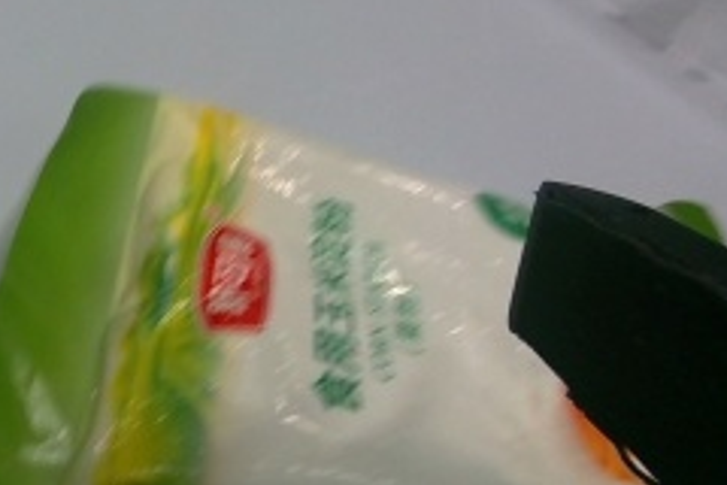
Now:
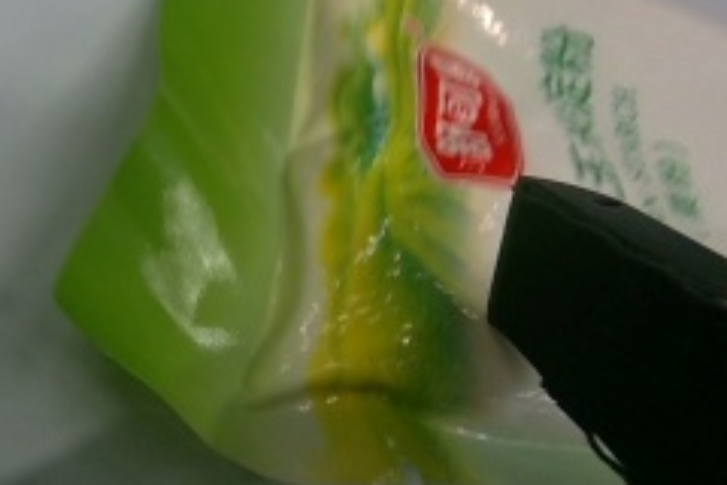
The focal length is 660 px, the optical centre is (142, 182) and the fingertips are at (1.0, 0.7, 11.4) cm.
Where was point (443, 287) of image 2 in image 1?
[196, 412]
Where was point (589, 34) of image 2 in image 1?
[352, 203]
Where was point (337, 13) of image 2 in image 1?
[152, 209]
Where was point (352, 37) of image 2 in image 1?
[158, 228]
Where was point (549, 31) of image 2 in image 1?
[321, 203]
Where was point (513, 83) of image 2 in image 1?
[286, 247]
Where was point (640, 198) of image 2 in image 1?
[370, 328]
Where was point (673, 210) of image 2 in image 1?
[398, 334]
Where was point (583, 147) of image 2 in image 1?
[330, 293]
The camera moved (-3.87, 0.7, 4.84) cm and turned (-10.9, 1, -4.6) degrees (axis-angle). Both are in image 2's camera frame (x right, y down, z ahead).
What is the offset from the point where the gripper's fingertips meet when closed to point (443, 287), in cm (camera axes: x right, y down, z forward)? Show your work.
In image 1: (196, 412)
Lens distortion: small
With the camera's turn undone = (196, 412) rotated by (10.9, -1, 4.6) degrees = (169, 281)
Parallax in x = 169 - 443 = -274 px
Pixels from centre = 169 - 142 = 27 px
Depth = (focal length × move right - pixels from centre × move ahead) / parallax = (660 × (-3.87) - 27 × 4.84) / (-274) = (-2554.2 - 130.68) / (-274) = -2684.88 / (-274) = 9.8 cm
Right of the camera = (x - centre x) × depth / focal length = (443 - 142) × 9.8 / 660 = 4.5 cm
Down from the camera = (y - centre y) × depth / focal length = (287 - 182) × 9.8 / 660 = 1.6 cm
Offset = (right, down, depth) - fingertips = (4.5, 1.6, 9.8) - (1.0, 0.7, 11.4) = (3.5, 0.9, -1.6) cm
Would the fingertips close on that exact spot? maybe
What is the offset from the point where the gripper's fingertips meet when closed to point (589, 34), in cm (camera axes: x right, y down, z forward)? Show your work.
In image 1: (352, 203)
Lens distortion: small
With the camera's turn undone = (352, 203) rotated by (10.9, -1, 4.6) degrees = (344, 93)
Parallax in x = 344 - 589 = -245 px
Pixels from centre = 344 - 142 = 202 px
Depth = (focal length × move right - pixels from centre × move ahead) / parallax = (660 × (-3.87) - 202 × 4.84) / (-245) = (-2554.2 - 977.68) / (-245) = -3531.88 / (-245) = 14.4 cm
Right of the camera ≈ 9.9 cm
Down from the camera ≈ -3.3 cm
Offset = (right, down, depth) - fingertips = (9.9, -3.3, 14.4) - (1.0, 0.7, 11.4) = (8.9, -4.0, 3.0) cm
Would the fingertips close on that exact spot? no
